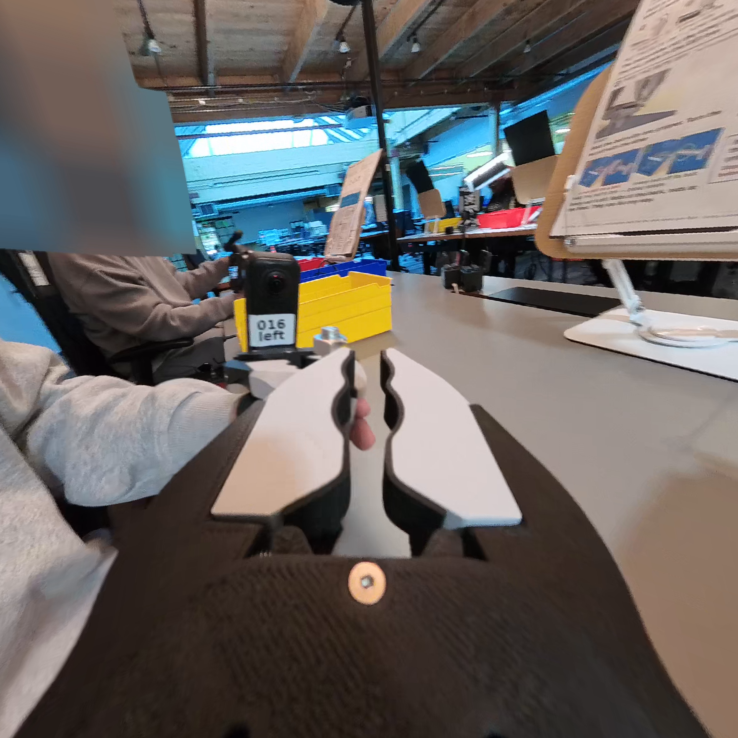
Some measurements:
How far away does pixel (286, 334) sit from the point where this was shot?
About 28.6 centimeters
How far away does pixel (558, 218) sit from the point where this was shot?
About 41.8 centimeters
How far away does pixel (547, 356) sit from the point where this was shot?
About 42.8 centimeters
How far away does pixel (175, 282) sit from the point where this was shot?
About 110.9 centimeters
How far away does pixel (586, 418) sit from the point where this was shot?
About 30.3 centimeters
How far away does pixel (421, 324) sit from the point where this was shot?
About 64.0 centimeters
